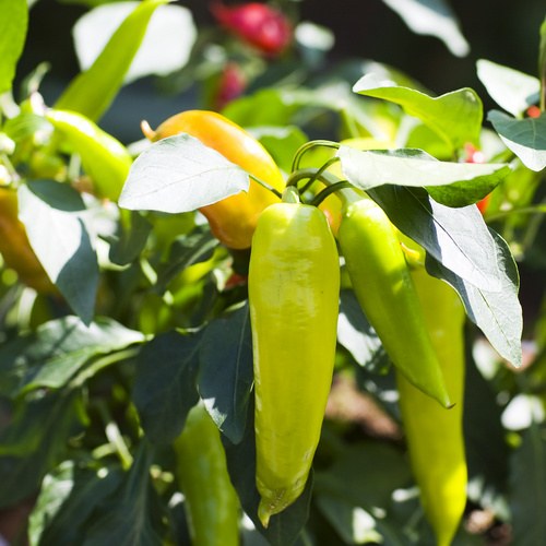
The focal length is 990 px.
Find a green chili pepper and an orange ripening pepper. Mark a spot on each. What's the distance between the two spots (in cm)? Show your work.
Green chili pepper: pixel (291, 345), depth ≈ 38.0 cm
Orange ripening pepper: pixel (239, 153), depth ≈ 43.7 cm
Difference across the image ≈ 8.4 cm
Depth difference = 43.7 - 38.0 = 5.7 cm
Straight-line distance = √(difference across the image² + depth difference²) = √(8.4² + 5.7²) = 10.2 cm
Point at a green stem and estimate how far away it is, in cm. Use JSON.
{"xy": [308, 147], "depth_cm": 43.0}
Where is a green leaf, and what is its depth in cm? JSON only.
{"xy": [422, 174], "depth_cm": 36.3}
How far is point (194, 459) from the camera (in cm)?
49.5
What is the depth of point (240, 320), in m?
0.448
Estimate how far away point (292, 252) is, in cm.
37.7
